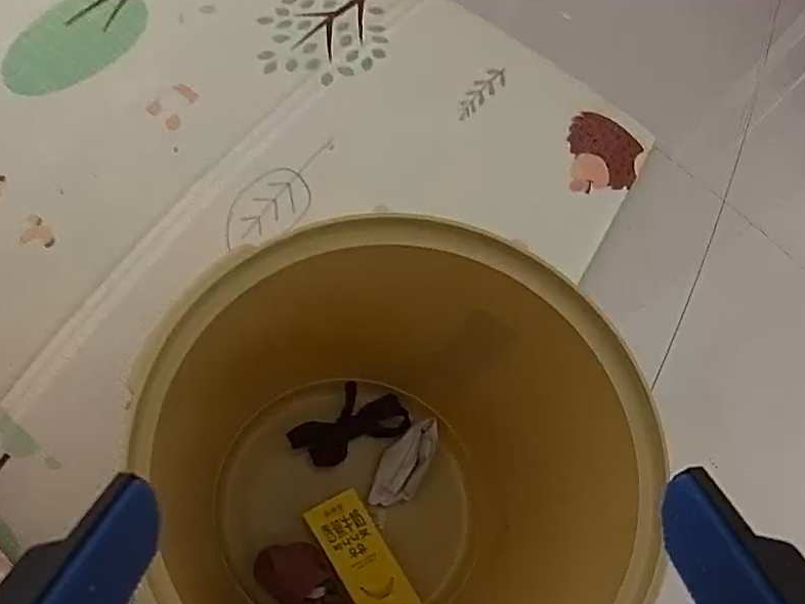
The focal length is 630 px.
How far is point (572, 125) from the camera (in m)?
0.77
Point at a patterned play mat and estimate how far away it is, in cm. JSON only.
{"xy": [81, 47], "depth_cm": 65.6}
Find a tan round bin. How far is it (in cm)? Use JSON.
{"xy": [573, 334], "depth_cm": 35.7}
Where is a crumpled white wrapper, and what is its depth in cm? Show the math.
Position in the image: (406, 472)
Endpoints: (381, 507), (428, 417)
Apparent size = sqrt((428 - 381)^2 + (507 - 417)^2) = 102 px
Physical size ≈ 9.0 cm
Depth = focal length * physical size / apparent size = 630 * 9.0 / 102 = 55.6 cm
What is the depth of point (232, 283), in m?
0.31
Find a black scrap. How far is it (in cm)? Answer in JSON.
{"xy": [347, 426], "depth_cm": 54.6}
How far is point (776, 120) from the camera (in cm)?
92.9
